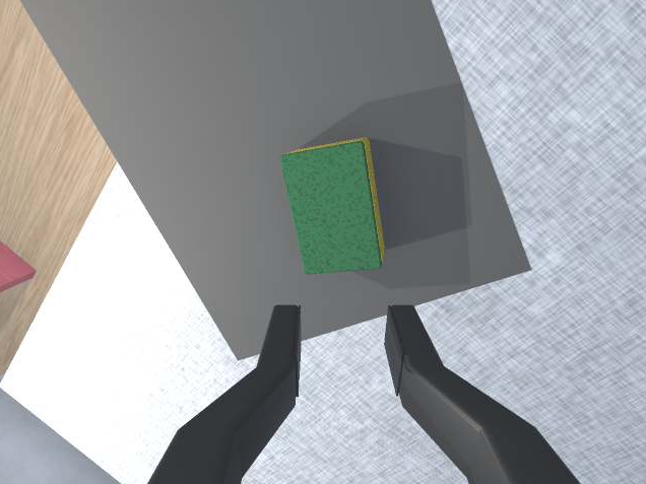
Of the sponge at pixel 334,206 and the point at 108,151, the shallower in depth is the sponge at pixel 334,206.
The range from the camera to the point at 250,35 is 11.1 inches.
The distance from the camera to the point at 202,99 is 12.1 inches.
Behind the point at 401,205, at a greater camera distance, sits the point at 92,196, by 32.9 inches.
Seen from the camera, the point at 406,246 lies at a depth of 12.2 inches.
